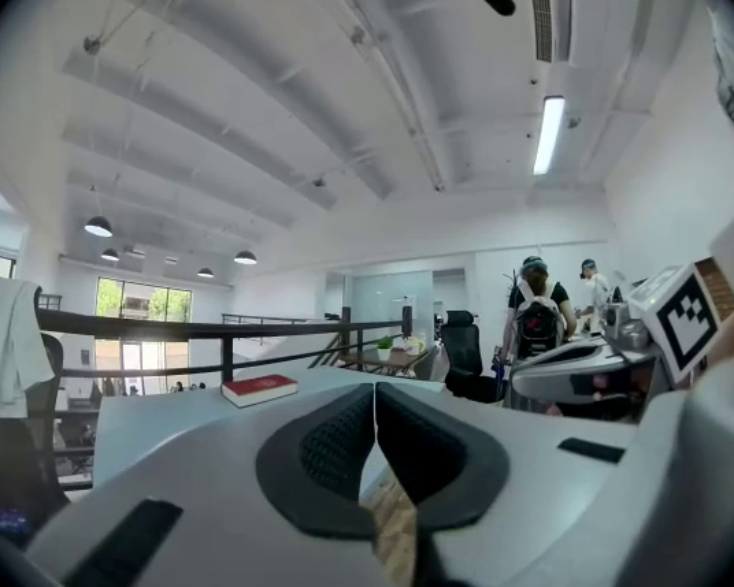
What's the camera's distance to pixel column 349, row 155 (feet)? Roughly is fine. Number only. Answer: 11
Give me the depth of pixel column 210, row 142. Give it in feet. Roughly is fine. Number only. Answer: 9
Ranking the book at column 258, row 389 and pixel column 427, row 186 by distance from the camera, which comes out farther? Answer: pixel column 427, row 186
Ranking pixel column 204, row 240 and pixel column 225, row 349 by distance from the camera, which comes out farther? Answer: pixel column 204, row 240
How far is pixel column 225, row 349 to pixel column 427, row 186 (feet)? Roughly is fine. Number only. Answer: 15
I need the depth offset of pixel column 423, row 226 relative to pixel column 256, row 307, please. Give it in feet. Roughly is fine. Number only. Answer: -7
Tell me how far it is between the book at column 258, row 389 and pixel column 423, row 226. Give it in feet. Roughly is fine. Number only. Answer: 14
